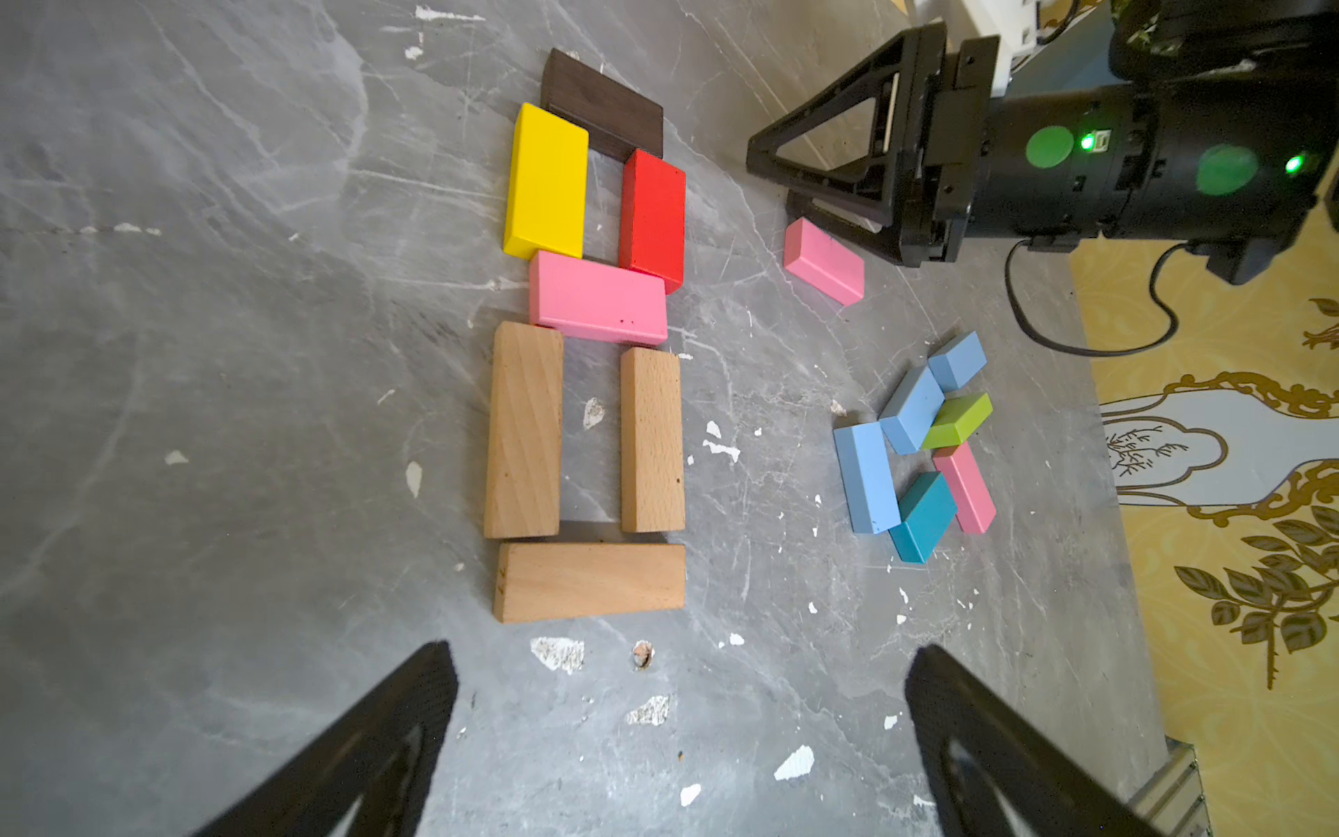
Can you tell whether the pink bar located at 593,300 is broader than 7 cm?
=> No
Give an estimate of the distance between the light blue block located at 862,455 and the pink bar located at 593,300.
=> ~18.0 cm
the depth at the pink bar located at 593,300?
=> ~19.7 cm
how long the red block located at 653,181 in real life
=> ~5.8 cm
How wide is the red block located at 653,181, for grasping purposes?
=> ~3.2 cm
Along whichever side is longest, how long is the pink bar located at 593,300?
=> ~6.1 cm
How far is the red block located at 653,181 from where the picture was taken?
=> ~22.7 cm
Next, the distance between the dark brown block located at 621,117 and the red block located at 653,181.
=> ~3.2 cm
